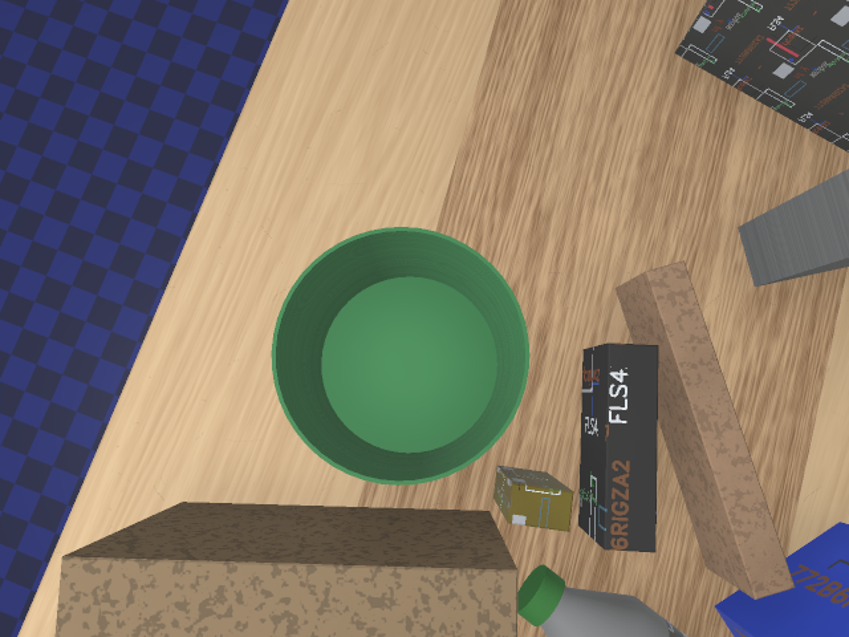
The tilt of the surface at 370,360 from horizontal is 0 deg.
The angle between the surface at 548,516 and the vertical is 90 deg.
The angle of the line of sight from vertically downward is 6 deg.
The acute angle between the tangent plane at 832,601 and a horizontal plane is 90 deg.
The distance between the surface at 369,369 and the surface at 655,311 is 7 in.
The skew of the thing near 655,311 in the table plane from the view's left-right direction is 74 deg.
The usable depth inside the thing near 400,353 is 5 in.
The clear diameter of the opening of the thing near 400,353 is 4 in.
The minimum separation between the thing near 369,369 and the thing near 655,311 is 3 in.
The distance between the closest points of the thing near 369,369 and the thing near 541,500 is 1 in.
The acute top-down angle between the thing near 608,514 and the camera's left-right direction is 87 deg.
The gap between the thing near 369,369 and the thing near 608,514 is 2 in.
